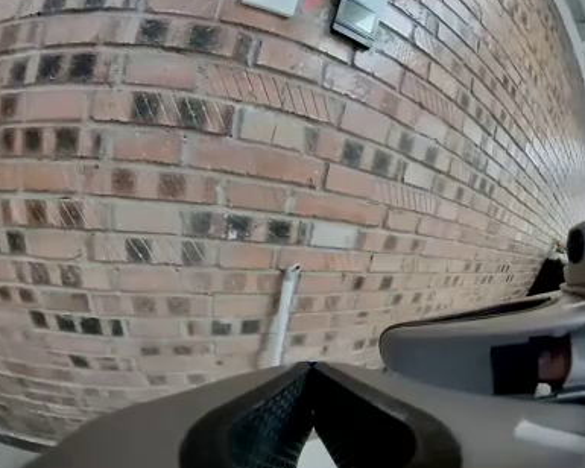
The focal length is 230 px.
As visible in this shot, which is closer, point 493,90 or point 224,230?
point 224,230

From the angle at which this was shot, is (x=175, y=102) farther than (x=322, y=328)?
No

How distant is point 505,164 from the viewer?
648 millimetres

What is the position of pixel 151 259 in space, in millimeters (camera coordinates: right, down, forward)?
(-262, 42, 390)

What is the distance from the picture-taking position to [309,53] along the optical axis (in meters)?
0.353

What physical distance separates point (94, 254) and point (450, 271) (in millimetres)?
1022

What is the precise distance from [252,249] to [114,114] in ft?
1.101

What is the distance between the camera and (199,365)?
501mm

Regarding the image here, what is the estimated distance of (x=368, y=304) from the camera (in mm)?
623

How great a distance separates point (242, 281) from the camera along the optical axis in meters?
0.466

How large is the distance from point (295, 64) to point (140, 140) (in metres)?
0.283

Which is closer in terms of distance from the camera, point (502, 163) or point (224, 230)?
point (224, 230)

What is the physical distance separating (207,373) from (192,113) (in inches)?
22.99

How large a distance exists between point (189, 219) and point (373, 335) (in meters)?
0.649

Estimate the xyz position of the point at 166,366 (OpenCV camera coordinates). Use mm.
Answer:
(-315, 318, 471)

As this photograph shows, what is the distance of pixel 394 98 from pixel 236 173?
0.365 m

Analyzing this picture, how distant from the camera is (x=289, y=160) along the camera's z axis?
412mm

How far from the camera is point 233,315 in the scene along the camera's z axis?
1.594ft

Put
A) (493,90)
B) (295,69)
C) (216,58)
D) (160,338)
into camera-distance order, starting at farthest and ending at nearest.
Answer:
(493,90) → (160,338) → (295,69) → (216,58)

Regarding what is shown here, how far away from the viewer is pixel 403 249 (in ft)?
1.953

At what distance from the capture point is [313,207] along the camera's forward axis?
0.461 meters

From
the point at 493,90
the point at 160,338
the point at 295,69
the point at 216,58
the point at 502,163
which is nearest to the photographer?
the point at 216,58

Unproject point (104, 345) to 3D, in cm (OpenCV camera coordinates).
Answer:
(-43.0, 23.9, 40.2)
